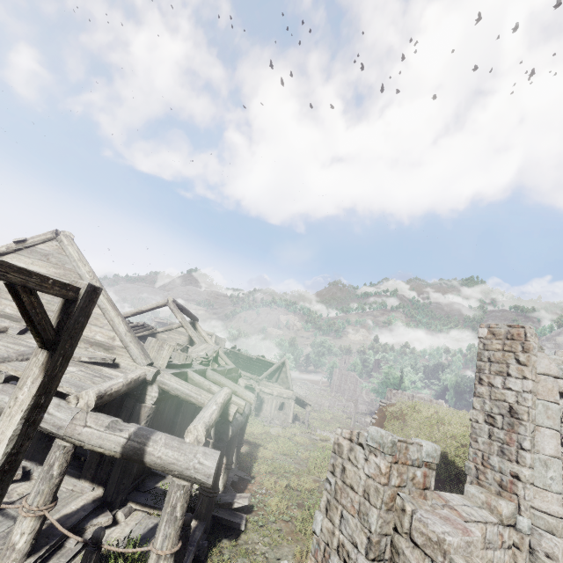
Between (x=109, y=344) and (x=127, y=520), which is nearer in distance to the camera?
(x=127, y=520)

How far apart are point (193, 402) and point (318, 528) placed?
419 cm

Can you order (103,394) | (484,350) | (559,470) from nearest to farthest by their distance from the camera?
(103,394)
(559,470)
(484,350)

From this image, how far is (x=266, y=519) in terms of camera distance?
318 inches

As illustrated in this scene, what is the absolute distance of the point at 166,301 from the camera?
58.5ft

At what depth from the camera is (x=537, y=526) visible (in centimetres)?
614

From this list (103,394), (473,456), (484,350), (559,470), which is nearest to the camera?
(103,394)

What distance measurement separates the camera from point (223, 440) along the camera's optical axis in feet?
24.6

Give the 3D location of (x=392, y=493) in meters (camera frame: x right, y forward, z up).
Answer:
(1.77, 4.48, -3.36)

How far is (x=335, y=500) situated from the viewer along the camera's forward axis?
502cm

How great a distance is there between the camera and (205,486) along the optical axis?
5.11 m

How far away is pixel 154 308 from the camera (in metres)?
17.8

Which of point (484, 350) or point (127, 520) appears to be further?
point (484, 350)

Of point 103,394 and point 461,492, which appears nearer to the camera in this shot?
point 103,394

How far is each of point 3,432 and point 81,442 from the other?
2441mm

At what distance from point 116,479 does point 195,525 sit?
218 cm

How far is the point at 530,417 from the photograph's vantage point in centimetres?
681

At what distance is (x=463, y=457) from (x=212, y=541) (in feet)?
34.8

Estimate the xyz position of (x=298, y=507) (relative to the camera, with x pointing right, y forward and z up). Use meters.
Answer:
(0.55, 8.97, -7.19)

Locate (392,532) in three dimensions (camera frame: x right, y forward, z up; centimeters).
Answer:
(172, 435, -388)

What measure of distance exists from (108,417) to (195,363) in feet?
24.8

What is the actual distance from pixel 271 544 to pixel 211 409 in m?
4.11

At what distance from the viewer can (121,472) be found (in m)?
6.84
